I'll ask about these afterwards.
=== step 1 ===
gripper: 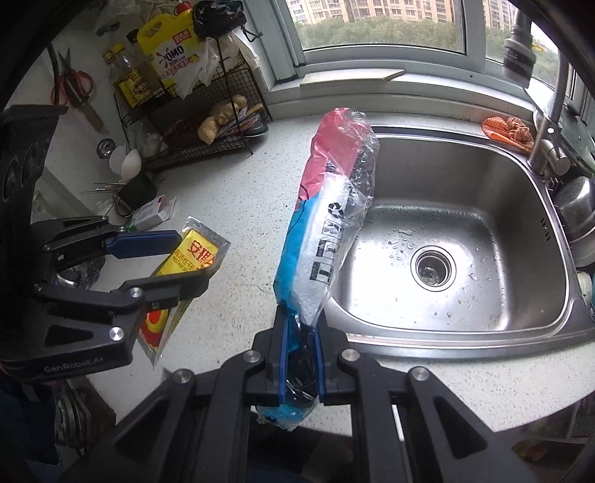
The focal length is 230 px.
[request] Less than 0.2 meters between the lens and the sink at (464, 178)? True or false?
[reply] false
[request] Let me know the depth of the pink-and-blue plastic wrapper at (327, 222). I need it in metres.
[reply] 0.110
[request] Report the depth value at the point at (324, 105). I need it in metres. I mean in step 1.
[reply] 0.413
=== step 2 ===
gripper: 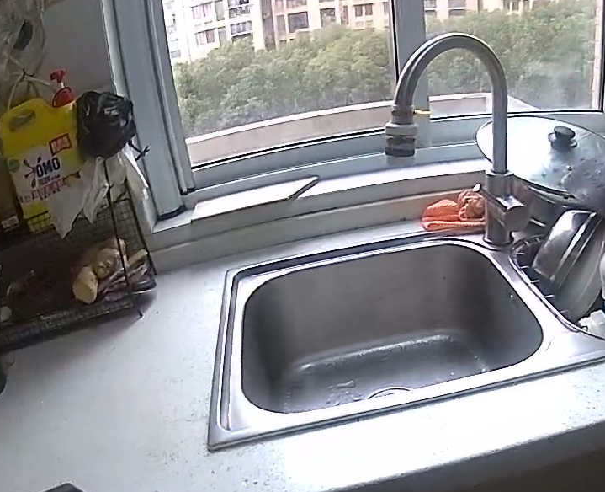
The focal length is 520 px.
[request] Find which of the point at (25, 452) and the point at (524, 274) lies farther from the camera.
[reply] point at (524, 274)
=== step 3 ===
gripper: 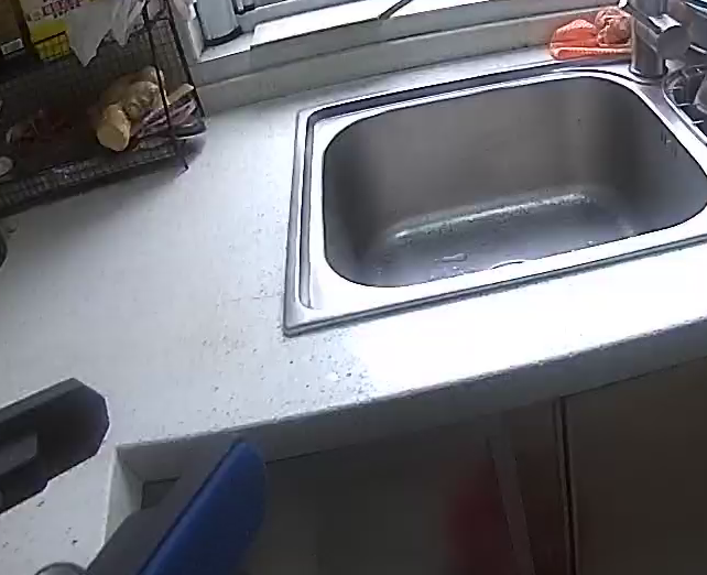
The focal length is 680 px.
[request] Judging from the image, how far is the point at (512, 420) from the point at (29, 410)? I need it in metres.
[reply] 0.456
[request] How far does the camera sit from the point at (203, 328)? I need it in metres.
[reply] 0.569
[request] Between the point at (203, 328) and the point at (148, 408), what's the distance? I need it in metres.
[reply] 0.088
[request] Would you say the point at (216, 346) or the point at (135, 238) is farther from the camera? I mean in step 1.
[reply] point at (216, 346)
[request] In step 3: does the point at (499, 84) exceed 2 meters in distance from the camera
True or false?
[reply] false
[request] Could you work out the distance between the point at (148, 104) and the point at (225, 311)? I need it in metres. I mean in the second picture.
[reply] 0.406
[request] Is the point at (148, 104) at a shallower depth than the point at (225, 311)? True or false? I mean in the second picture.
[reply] false
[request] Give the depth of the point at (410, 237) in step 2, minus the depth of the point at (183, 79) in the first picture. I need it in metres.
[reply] 0.570
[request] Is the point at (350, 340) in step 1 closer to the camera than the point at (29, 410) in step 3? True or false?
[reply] false
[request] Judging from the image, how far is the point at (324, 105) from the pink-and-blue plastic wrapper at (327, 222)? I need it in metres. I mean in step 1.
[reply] 0.434
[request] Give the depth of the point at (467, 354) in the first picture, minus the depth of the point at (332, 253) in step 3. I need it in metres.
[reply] -0.490
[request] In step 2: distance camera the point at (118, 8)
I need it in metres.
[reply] 0.784
